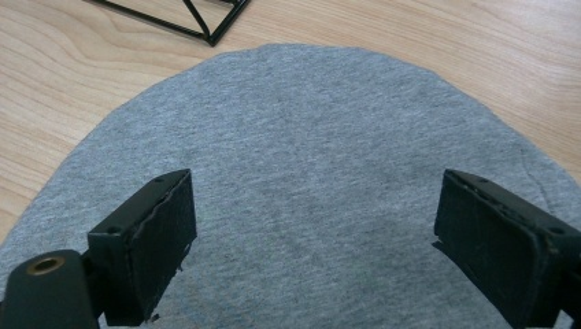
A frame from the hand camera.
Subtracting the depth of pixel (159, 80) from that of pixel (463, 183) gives -7.6 centimeters.
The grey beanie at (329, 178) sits 13.1 centimeters from the camera.
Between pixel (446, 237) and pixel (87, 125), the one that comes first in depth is pixel (446, 237).
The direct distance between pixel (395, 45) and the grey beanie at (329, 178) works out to 9.4 centimeters.
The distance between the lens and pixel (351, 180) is 13.0 centimeters.
